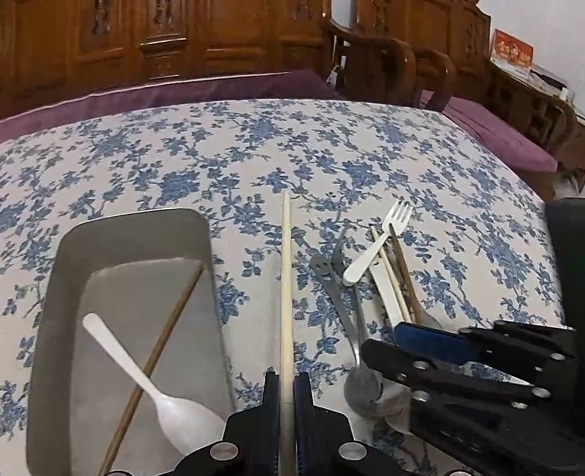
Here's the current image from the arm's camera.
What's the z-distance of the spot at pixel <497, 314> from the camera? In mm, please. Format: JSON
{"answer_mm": 296}

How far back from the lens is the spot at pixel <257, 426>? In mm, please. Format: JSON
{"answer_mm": 85}

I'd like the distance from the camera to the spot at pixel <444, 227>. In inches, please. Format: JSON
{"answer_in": 15}

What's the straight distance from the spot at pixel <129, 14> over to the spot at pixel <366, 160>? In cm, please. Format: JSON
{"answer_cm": 105}

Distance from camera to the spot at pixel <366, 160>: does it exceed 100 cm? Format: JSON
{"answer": false}

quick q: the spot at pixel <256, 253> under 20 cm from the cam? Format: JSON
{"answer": false}

